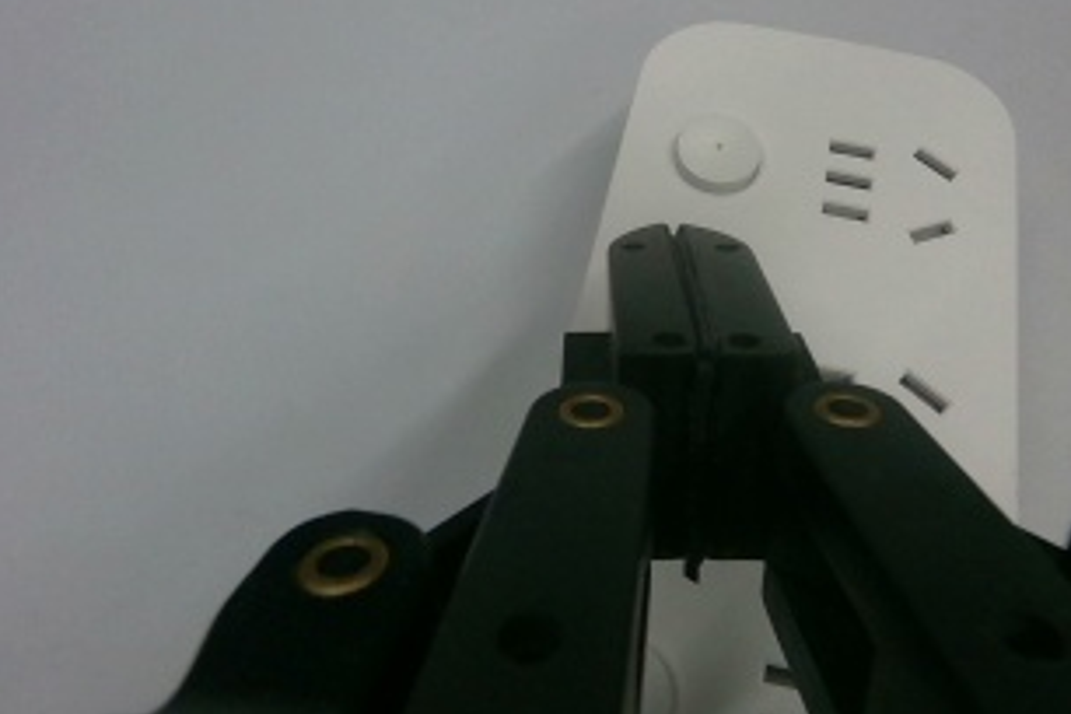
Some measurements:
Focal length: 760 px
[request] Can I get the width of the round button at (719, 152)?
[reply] 15 mm or so.
